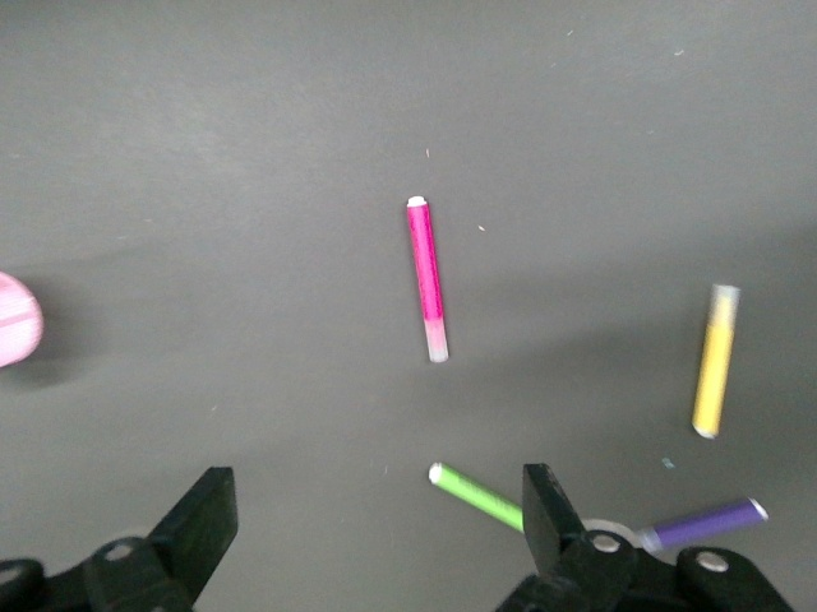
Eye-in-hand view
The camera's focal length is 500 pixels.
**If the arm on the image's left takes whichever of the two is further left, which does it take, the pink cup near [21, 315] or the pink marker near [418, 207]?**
the pink cup

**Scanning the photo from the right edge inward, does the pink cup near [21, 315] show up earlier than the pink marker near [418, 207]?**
no

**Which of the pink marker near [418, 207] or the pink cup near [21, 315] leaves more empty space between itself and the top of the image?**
the pink cup

